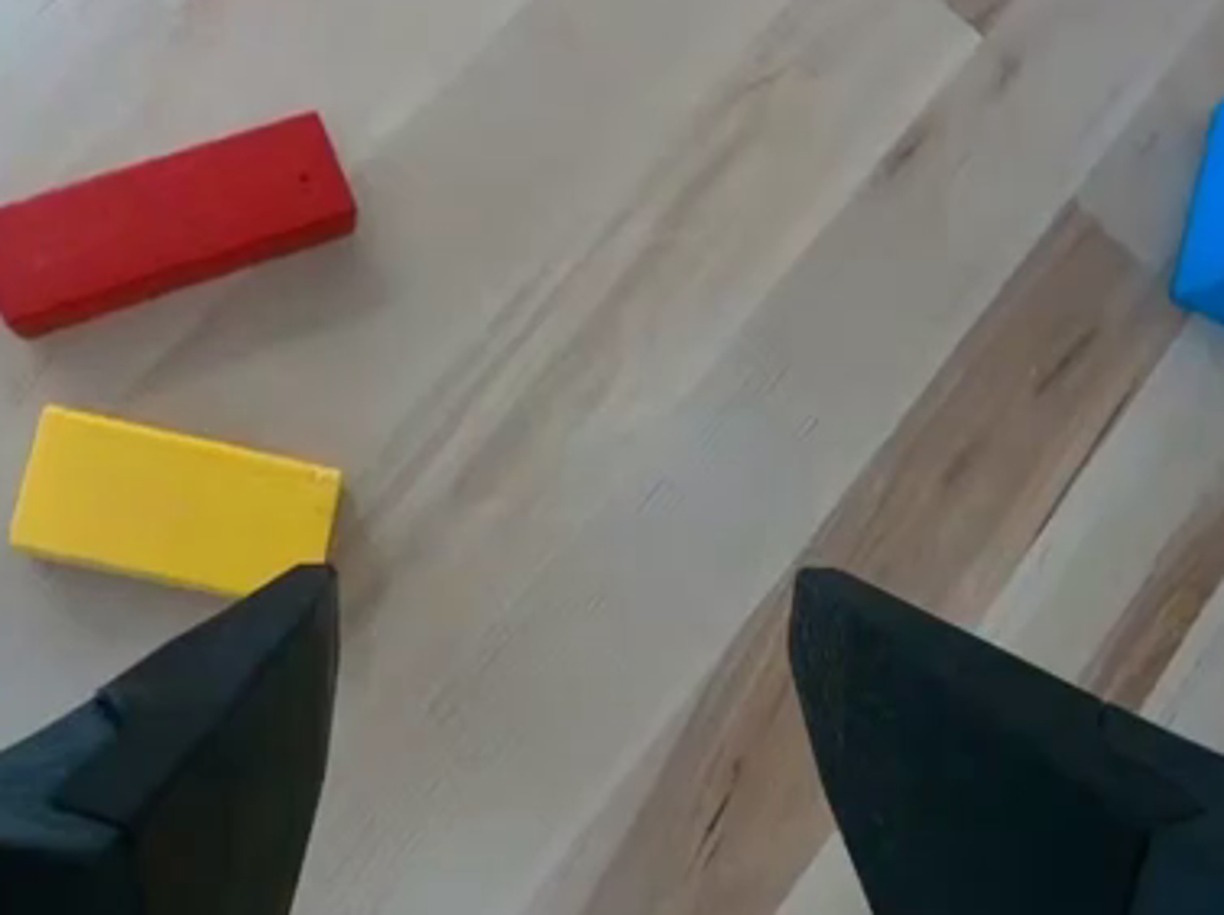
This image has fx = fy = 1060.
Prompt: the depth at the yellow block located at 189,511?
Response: 20.9 cm

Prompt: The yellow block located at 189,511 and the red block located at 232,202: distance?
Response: 6.5 cm

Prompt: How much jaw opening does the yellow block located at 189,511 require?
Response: 2.9 cm

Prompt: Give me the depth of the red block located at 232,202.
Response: 22.0 cm

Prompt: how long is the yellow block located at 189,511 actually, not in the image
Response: 5.9 cm

